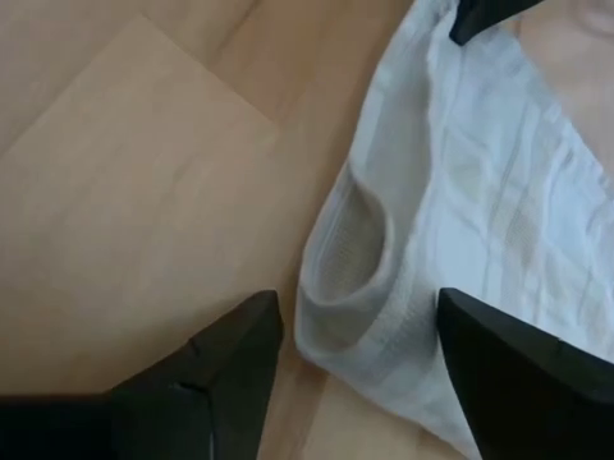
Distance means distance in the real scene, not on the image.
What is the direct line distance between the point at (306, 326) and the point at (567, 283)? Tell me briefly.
Best guess: 5.8 inches.
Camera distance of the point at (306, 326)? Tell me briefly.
It's roughly 4.1 inches from the lens.
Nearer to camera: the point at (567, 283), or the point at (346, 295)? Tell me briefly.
The point at (346, 295) is in front.
